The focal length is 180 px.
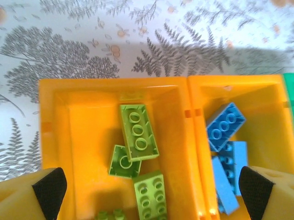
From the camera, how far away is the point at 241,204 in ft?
0.707

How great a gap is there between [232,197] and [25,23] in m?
0.313

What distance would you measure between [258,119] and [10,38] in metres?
0.306

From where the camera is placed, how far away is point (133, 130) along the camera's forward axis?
0.618 ft

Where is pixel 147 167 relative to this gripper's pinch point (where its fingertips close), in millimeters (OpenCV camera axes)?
(-3, 34, 120)

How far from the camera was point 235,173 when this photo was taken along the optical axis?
0.693ft

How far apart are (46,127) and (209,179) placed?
0.135 m

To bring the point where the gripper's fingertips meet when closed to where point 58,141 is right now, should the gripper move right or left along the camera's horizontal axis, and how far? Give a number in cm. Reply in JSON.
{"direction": "left", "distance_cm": 6.7}

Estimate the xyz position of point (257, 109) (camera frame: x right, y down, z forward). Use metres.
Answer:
(0.136, -0.001, 0.221)

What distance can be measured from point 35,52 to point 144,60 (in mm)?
130

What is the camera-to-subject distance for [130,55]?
235 mm

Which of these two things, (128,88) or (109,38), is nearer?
(128,88)

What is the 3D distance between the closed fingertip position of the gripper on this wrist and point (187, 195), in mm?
82

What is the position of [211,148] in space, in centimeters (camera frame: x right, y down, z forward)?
(7.8, 4.8, 22.1)

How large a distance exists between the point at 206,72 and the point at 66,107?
0.644 ft

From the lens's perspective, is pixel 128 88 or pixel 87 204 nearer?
pixel 128 88

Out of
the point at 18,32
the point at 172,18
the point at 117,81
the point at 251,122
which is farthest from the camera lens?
the point at 172,18

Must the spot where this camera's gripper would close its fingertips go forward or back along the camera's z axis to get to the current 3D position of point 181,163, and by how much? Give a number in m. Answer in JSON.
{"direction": "forward", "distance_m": 0.070}

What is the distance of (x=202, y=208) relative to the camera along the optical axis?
147 millimetres

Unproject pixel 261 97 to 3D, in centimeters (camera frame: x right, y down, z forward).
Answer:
(13.6, -1.6, 21.4)

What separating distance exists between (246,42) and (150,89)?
23.2 cm

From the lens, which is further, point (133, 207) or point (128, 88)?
point (133, 207)

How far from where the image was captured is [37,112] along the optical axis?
194 mm

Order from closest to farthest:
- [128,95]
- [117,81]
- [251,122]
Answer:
[117,81], [128,95], [251,122]

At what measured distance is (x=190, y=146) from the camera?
154mm

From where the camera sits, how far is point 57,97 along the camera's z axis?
13.7cm

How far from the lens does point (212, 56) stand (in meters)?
0.272
